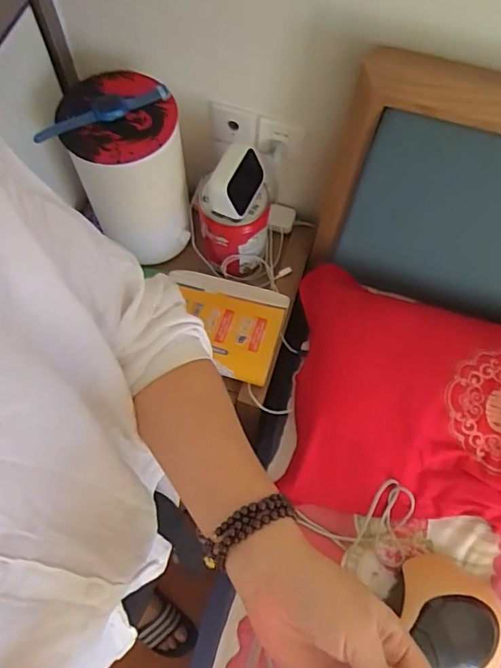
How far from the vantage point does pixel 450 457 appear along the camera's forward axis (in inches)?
33.48

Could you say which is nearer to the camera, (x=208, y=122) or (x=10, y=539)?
(x=10, y=539)

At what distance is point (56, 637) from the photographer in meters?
0.34

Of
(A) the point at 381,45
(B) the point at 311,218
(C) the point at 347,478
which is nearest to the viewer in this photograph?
(A) the point at 381,45

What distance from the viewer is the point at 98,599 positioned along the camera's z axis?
1.155ft

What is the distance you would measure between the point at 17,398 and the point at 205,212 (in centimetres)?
66.2

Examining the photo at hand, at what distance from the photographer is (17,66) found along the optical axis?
31.44 inches

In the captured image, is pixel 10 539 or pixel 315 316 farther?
pixel 315 316

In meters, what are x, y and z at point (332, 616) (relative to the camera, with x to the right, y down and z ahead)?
(0.046, 0.156, 0.282)

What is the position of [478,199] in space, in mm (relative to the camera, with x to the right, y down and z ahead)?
(349, -205, 780)

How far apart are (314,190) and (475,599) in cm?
74.4

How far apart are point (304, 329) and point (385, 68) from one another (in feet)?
1.67

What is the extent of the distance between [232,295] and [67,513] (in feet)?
2.25

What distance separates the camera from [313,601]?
0.29 m

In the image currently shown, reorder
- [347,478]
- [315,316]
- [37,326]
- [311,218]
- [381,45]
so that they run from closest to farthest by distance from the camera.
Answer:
[37,326]
[381,45]
[347,478]
[315,316]
[311,218]

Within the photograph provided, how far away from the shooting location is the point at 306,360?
943mm

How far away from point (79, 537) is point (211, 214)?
65.7 cm

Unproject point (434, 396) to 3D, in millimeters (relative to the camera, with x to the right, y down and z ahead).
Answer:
(312, 105, 862)

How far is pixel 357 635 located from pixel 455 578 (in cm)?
64.5

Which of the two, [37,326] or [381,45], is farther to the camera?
[381,45]

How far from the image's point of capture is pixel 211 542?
329 millimetres

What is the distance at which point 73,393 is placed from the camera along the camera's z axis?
1.095 feet

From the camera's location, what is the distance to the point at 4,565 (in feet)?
0.98
